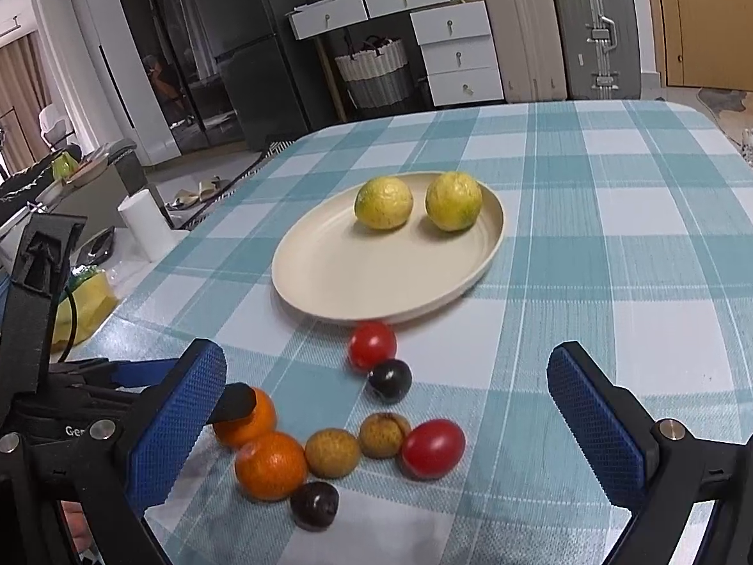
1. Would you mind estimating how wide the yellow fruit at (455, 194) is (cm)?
Best guess: 4.5 centimeters.
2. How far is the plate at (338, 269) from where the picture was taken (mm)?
Around 330 millimeters.
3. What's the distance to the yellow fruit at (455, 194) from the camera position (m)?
I'd estimate 0.302 meters.
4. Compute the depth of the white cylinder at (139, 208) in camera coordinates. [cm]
61.3 centimeters from the camera.
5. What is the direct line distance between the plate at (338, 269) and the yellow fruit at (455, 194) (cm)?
About 11.6 centimeters apart.
